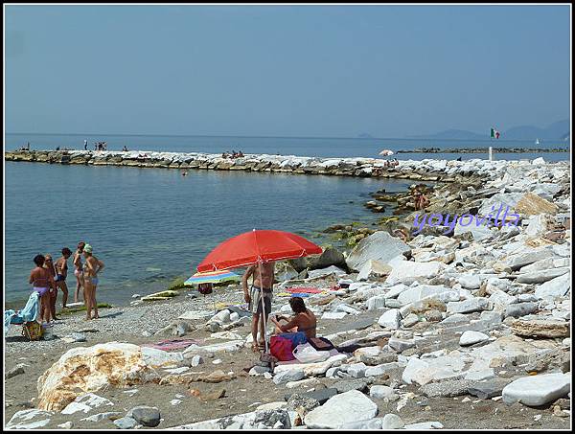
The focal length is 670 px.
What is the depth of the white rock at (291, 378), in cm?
708.2
